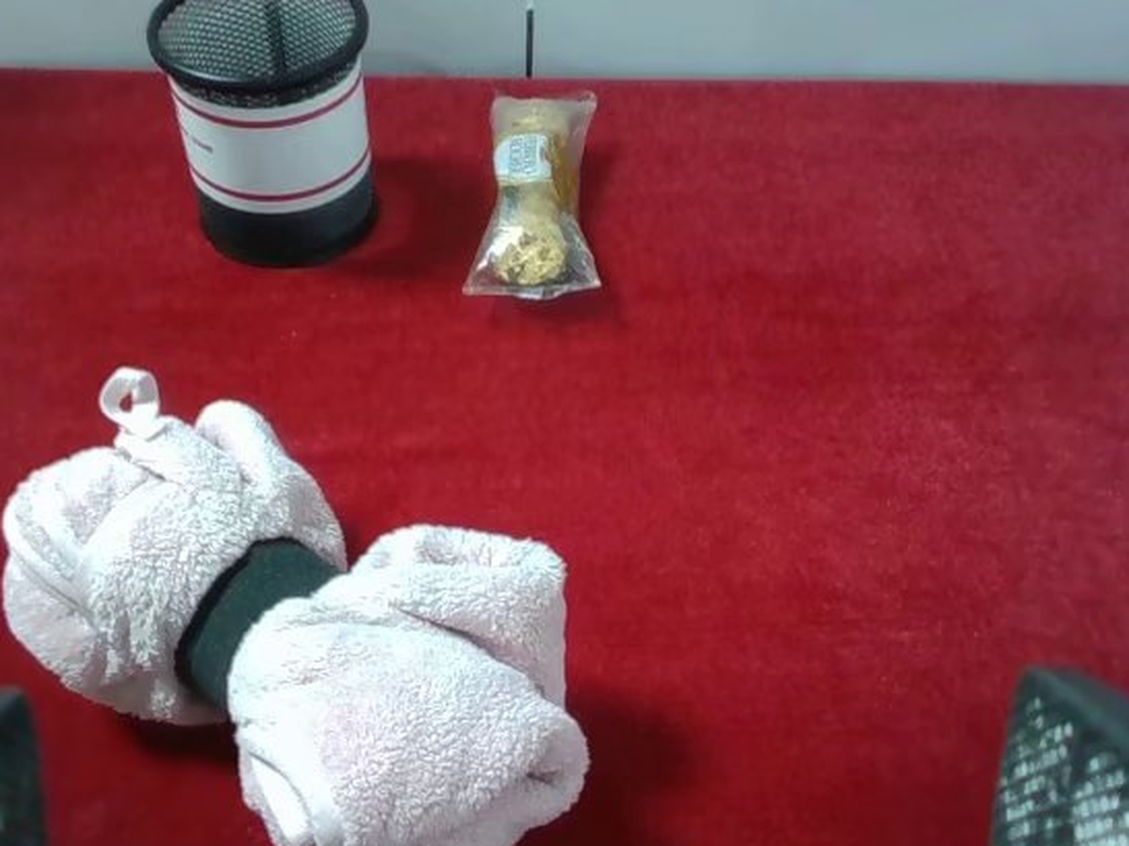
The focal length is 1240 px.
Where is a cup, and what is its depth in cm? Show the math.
Position in the image: (256, 48)
Edges: (179, 119), (367, 112)
Apparent span = √((367 − 179)² + (119 − 112)²) = 188 px
Actual span ≈ 7.8 cm
Depth = focal length × actual span ÷ apparent span = 1240 × 7.8 ÷ 188 = 51.4 cm
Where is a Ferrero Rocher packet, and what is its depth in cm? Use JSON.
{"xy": [535, 254], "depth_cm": 51.8}
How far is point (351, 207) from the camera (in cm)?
55.2
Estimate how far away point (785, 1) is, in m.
0.63
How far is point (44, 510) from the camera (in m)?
0.37
